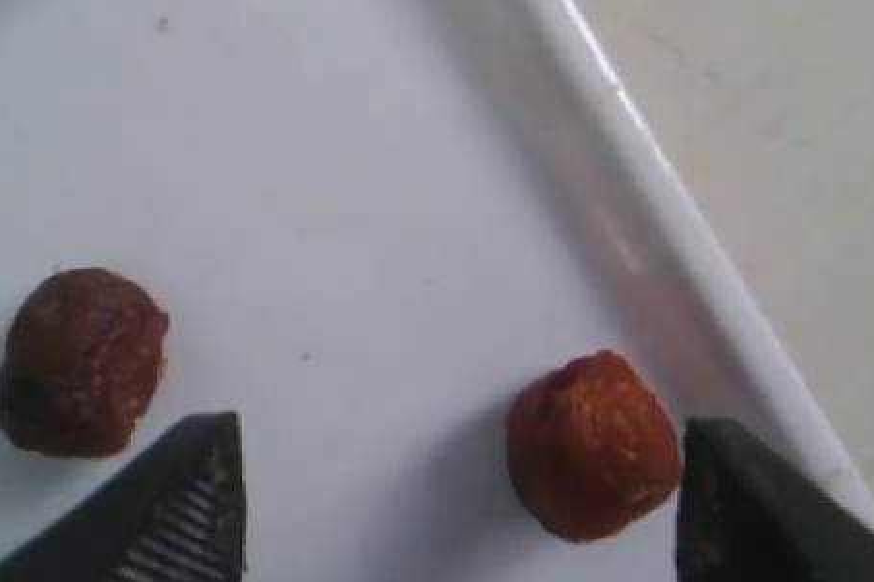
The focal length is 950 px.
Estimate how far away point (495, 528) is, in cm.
15.3
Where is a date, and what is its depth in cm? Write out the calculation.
Location: (592, 445)
Endpoints: (548, 374), (630, 522)
Apparent span = sqrt((630 - 548)**2 + (522 - 374)**2) = 169 px
Physical span ~ 2.3 cm
Depth = focal length * physical span / apparent span = 950 * 2.3 / 169 = 12.9 cm
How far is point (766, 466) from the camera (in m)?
0.102
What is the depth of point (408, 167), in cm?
14.8
